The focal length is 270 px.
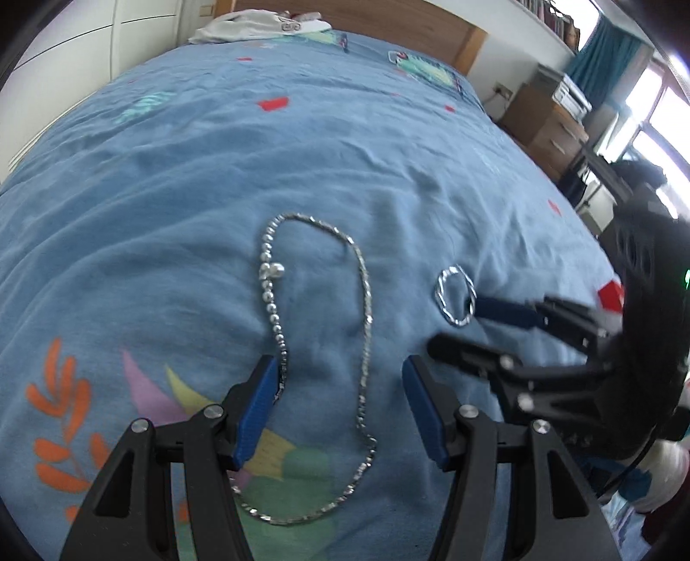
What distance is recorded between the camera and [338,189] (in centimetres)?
18.2

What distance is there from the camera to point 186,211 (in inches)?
5.34

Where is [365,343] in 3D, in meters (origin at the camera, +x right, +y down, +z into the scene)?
(0.012, 0.026, 0.130)

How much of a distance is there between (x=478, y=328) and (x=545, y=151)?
1.910 meters

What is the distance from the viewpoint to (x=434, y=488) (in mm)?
103

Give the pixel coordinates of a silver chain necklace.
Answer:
(367,328)

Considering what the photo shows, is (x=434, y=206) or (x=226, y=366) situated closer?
(x=226, y=366)

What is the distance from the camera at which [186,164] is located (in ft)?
0.507

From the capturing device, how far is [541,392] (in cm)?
8.9

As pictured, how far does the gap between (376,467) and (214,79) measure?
1.648 ft

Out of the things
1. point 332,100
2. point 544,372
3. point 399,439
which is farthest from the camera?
point 332,100

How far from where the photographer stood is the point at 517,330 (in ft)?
0.547

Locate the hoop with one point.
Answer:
(454,296)

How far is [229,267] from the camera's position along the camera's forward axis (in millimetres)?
127

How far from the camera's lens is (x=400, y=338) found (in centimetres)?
13.8

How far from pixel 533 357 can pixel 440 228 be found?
4.95 inches

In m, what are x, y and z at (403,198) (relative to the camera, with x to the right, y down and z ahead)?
(0.050, -0.074, 0.199)

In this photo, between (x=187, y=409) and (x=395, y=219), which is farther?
(x=395, y=219)

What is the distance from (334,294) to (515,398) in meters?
0.101

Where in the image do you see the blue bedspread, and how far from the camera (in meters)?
(215, 172), 0.155 meters
